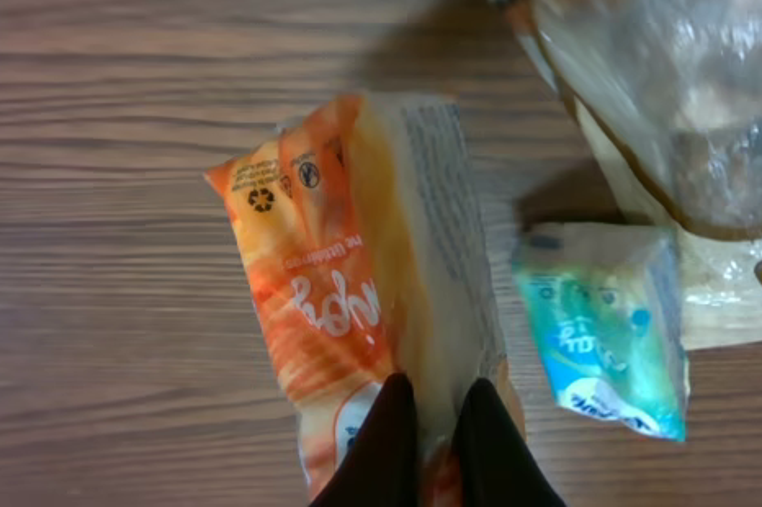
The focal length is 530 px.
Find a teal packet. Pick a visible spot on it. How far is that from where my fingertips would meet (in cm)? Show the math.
Where the fingertips would meet: pixel (453, 404), depth ≈ 9.5 cm
Teal packet: pixel (596, 270), depth ≈ 16.2 cm
Forward = object depth − fingertip depth = 16.2 − 9.5 = 6.7 cm
Right of the fingertips ≈ 4.3 cm
Down from the fingertips ≈ -1.6 cm
Straight-line distance = √(forward² + right² + down²) = √(6.7² + 4.3² + (-1.6)²) = 8.1 cm
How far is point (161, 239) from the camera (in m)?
0.21
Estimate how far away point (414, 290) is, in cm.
7.9
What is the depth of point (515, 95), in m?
0.17
